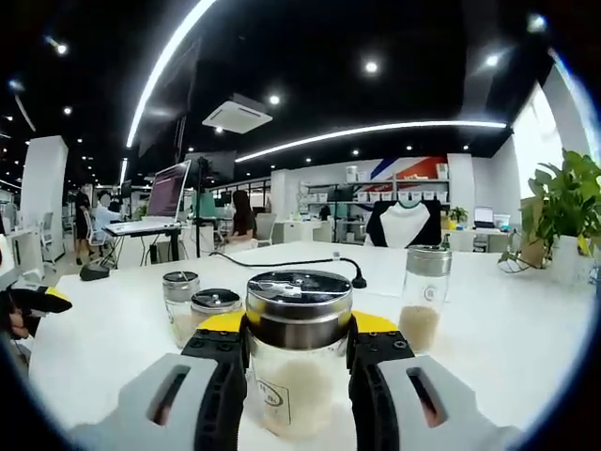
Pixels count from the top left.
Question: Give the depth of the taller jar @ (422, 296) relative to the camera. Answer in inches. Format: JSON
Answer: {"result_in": 6.6}

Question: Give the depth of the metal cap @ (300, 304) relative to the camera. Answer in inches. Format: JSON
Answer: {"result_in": 3.1}

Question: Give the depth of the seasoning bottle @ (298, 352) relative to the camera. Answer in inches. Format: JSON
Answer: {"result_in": 3.0}

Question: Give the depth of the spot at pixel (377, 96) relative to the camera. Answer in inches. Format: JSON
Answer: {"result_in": 103.9}

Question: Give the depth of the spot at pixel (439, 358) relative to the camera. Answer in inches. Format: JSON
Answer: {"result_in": 5.5}

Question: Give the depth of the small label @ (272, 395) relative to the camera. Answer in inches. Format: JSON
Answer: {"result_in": 3.1}

